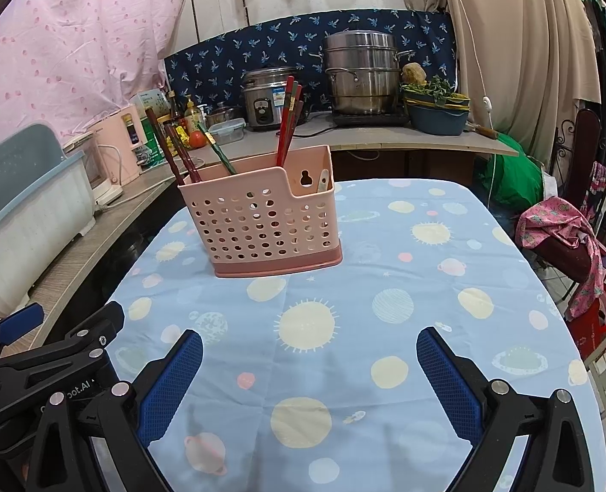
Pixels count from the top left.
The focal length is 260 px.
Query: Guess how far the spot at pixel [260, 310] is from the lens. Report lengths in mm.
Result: 306 millimetres or so.
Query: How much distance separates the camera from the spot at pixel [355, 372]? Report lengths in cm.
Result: 22.5 centimetres or so.
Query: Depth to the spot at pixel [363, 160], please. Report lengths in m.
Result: Estimated at 0.821 metres.
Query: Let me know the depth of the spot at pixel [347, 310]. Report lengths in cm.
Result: 28.6 centimetres.
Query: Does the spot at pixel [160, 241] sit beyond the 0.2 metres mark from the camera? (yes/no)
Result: Yes.
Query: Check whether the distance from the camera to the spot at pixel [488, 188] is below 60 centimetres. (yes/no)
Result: No.
